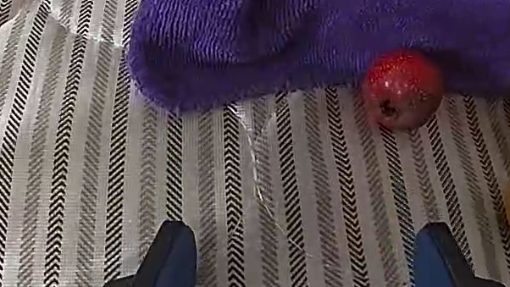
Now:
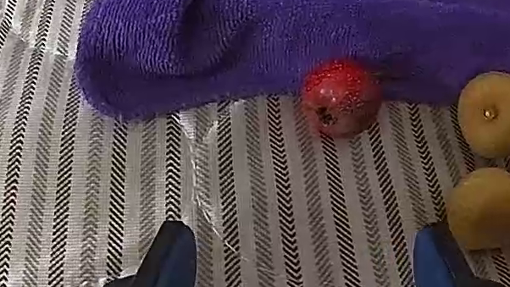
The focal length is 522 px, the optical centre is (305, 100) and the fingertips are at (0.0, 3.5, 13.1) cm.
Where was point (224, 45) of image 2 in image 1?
[287, 34]
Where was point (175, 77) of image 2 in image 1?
[235, 66]
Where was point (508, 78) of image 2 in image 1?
out of view
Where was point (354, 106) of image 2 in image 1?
[419, 99]
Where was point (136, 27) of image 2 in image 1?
[197, 14]
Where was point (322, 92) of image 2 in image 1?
[387, 85]
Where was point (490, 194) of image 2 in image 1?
out of view
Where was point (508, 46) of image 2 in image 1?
out of view
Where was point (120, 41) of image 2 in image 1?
[179, 29]
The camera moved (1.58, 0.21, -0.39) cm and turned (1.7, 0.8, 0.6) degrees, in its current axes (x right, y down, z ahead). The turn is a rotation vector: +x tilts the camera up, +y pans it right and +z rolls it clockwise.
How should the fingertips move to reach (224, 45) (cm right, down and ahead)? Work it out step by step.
In image 1: (287, 34)
Lens distortion: small
With the camera's turn undone = (287, 34) rotated by (-1.7, -0.8, -0.6) degrees = (279, 50)
Shift in x = 279 - 224 = 55 px
Pixels from centre = 279 - 305 = -26 px
Depth = (focal length × move right - pixels from centre × move ahead) / shift = (522 × 1.58 - (-26) × (-0.39)) / 55 = (824.76 - 10.14) / 55 = 814.62 / 55 = 14.8 cm
Right of the camera = (x - centre x) × depth / focal length = (224 - 305) × 14.8 / 522 = -2.3 cm
Down from the camera = (y - centre y) × depth / focal length = (45 - 100) × 14.8 / 522 = -1.6 cm
From the fingertips = (right, down, depth) - fingertips = (-2.3, -1.6, 14.8) - (0.0, 3.5, 13.1) = (-2.3, -5.1, 1.7) cm
Between the fingers? no
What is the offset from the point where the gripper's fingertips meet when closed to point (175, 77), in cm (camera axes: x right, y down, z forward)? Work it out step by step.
In image 1: (235, 66)
Lens distortion: small
With the camera's turn undone = (235, 66) rotated by (-1.7, -0.8, -0.6) degrees = (227, 82)
Shift in x = 227 - 175 = 52 px
Pixels from centre = 227 - 305 = -78 px
Depth = (focal length × move right - pixels from centre × move ahead) / shift = (522 × 1.58 - (-78) × (-0.39)) / 52 = (824.76 - 30.42) / 52 = 794.34 / 52 = 15.3 cm
Right of the camera = (x - centre x) × depth / focal length = (175 - 305) × 15.3 / 522 = -3.8 cm
Down from the camera = (y - centre y) × depth / focal length = (77 - 100) × 15.3 / 522 = -0.7 cm
From the fingertips = (right, down, depth) - fingertips = (-3.8, -0.7, 15.3) - (0.0, 3.5, 13.1) = (-3.8, -4.2, 2.2) cm
Between the fingers? no
